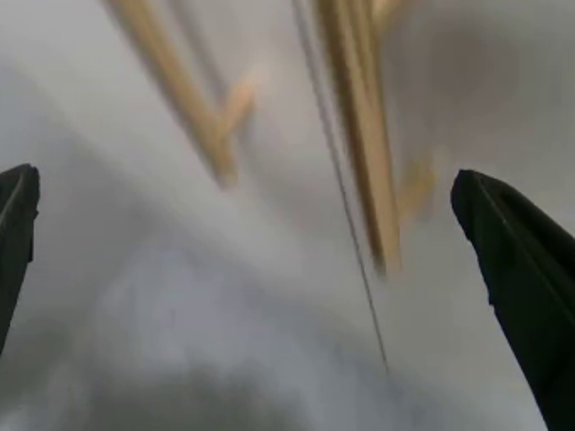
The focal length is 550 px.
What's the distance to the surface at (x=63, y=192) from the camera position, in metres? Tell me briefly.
The estimated depth of the surface at (x=63, y=192) from the camera is 0.670 m.
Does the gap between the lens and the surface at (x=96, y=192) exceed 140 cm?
no
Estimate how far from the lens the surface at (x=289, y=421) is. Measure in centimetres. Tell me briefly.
The depth of the surface at (x=289, y=421) is 78.2 cm.
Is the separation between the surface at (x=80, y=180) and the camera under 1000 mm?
yes
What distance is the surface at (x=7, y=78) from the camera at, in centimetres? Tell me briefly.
The depth of the surface at (x=7, y=78) is 53.0 cm.
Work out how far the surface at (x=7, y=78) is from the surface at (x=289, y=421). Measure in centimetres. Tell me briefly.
The surface at (x=289, y=421) lies at a distance from the surface at (x=7, y=78) of about 57.1 cm.
